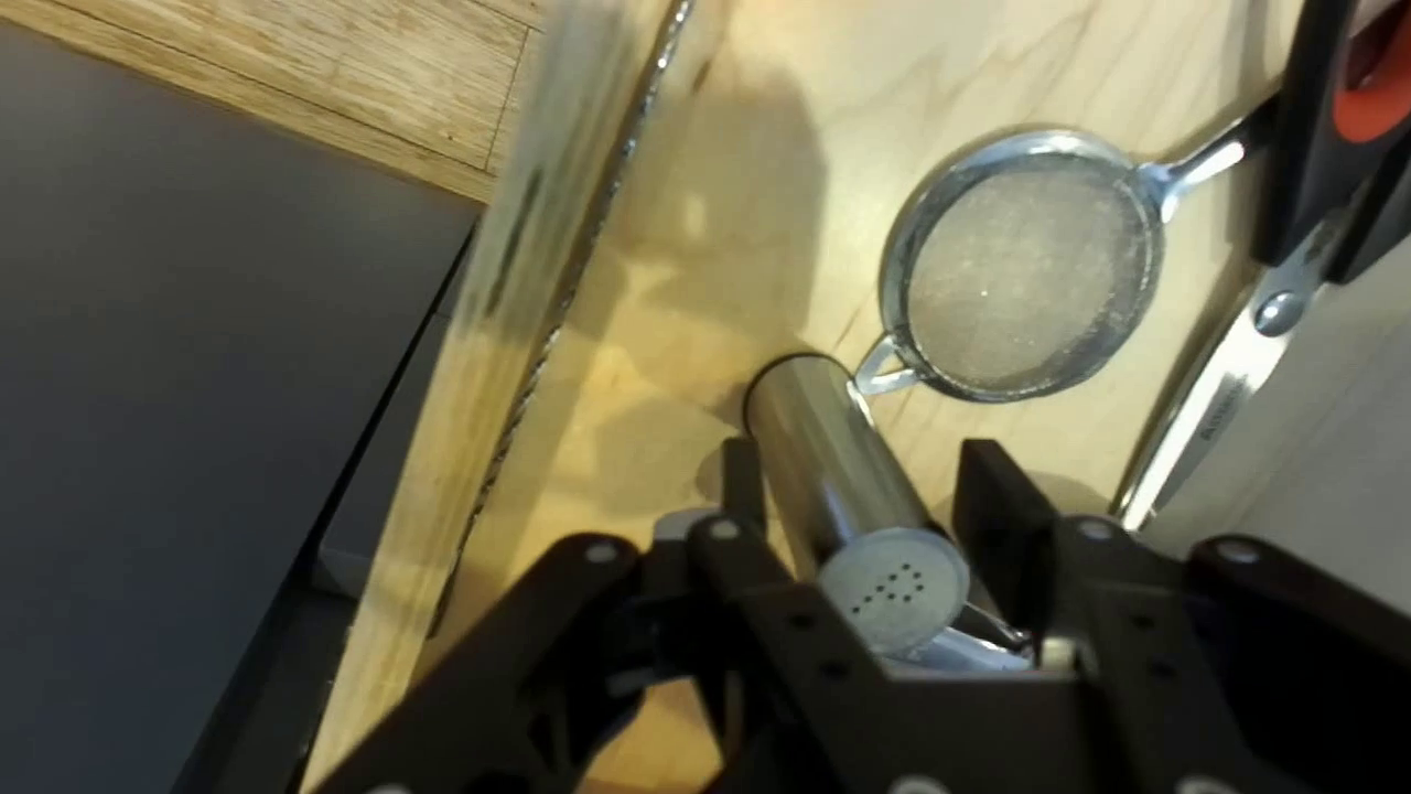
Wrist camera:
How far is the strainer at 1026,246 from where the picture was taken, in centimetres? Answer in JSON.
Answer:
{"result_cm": 21.0}
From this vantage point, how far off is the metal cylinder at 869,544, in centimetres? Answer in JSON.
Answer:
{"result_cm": 15.5}
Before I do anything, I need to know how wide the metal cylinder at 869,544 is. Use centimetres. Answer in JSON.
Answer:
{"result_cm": 2.9}
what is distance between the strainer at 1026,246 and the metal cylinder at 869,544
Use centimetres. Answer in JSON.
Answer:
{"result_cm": 10.2}
